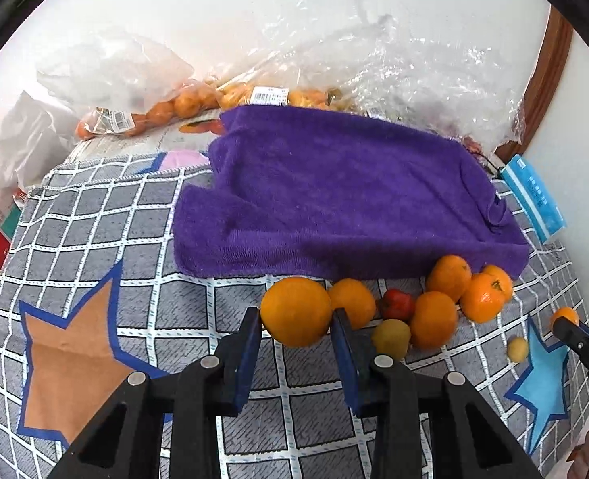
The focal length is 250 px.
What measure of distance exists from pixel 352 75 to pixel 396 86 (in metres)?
0.069

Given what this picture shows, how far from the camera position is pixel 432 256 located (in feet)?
0.558

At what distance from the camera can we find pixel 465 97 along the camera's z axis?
25.5cm

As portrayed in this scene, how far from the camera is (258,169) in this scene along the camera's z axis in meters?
0.214

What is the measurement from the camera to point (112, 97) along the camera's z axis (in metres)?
0.184

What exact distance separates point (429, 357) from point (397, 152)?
0.859 feet

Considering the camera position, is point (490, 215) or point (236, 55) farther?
point (236, 55)

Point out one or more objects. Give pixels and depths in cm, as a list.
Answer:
- large orange (296, 311): 10.5 cm
- purple towel (340, 198): 22.8 cm
- grey checked cloth (98, 230): 17.6 cm

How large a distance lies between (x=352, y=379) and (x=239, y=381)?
0.118 ft

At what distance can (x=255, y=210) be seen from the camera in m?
0.165

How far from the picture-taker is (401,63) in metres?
0.267

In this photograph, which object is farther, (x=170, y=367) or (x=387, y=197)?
(x=387, y=197)

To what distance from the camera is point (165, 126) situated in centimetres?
28.9

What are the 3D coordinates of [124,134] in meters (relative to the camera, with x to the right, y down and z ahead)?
(-0.241, -0.153, 0.268)

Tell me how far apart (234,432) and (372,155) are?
310mm

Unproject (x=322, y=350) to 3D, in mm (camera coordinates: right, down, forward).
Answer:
(18, 70, 145)

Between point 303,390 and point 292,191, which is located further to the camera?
point 292,191

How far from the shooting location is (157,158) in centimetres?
24.1
